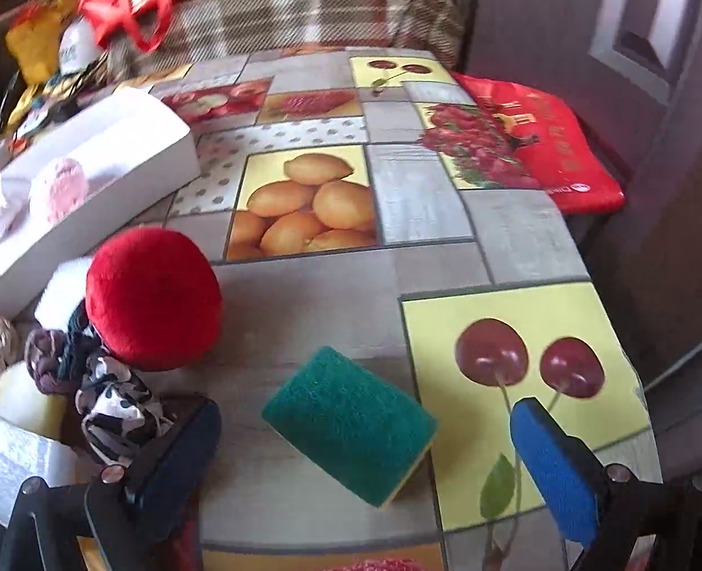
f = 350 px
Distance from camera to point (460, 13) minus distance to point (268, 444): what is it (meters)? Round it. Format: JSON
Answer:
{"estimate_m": 0.33}
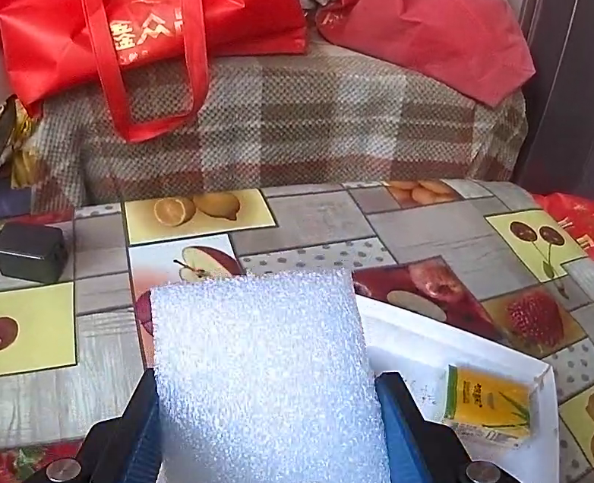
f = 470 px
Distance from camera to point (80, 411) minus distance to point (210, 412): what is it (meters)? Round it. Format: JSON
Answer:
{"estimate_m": 0.19}
